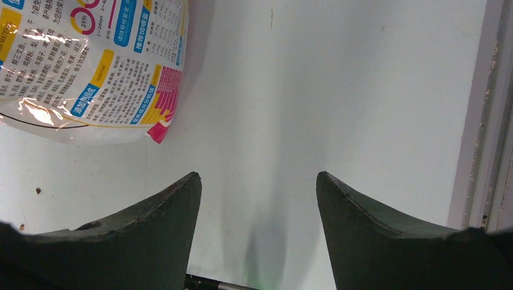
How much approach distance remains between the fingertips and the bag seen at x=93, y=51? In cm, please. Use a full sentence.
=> In the pointing direction, the distance still to close between the jaws and the bag is 9.9 centimeters.
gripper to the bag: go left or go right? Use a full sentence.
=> Relative to the end effector, the bag falls on the left.
